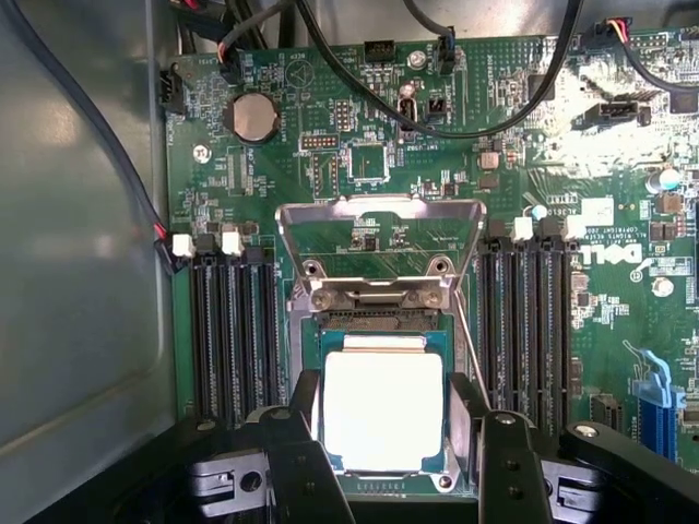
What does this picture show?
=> A robot gripper is positioned over a computer motherboard, with a processor at an open socket between two banks of memory slots.
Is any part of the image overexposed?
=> Yes, the top of the processor is washed out to white, and there is bright glare on the upper right of the board.
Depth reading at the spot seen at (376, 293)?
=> 18.0 cm
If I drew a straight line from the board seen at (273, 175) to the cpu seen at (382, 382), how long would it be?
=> 10.3 cm
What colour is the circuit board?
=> Green
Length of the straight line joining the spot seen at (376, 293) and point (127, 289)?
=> 9.8 cm
